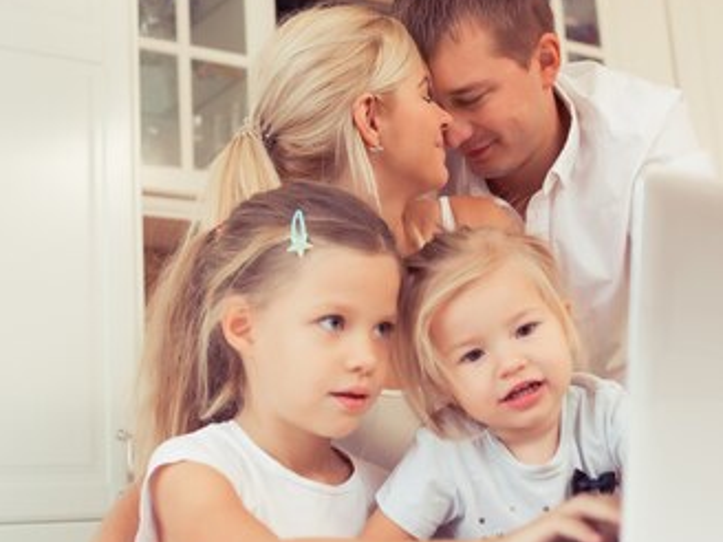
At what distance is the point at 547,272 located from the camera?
3.53 feet

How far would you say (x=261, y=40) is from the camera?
2.75 metres

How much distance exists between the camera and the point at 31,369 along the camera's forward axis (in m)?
1.92

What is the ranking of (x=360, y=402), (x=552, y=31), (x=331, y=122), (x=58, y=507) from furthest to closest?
1. (x=58, y=507)
2. (x=552, y=31)
3. (x=331, y=122)
4. (x=360, y=402)

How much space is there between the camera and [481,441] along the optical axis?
3.35ft

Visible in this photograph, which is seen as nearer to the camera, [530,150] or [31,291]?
[530,150]

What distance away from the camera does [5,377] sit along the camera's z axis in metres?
1.89

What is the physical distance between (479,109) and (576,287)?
0.77 feet

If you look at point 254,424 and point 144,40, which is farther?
point 144,40

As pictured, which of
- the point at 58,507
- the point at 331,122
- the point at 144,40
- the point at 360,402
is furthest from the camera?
the point at 144,40

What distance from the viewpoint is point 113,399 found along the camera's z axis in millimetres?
1982

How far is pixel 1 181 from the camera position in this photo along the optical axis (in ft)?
6.41

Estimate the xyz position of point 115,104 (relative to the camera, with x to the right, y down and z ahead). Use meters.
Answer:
(-0.40, -0.27, 2.09)

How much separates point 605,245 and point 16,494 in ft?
3.10

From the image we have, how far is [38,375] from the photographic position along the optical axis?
193 centimetres

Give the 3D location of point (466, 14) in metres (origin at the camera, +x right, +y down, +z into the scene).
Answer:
(0.12, -0.30, 1.48)

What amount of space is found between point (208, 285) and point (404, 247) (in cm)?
27

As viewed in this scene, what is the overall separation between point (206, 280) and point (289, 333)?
14 cm

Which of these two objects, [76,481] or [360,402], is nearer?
[360,402]

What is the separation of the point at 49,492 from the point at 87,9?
780mm

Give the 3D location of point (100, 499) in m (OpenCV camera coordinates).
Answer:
(-0.39, 0.34, 1.94)

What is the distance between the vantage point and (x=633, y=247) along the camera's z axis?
20.2 inches

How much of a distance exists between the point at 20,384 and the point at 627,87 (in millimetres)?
982
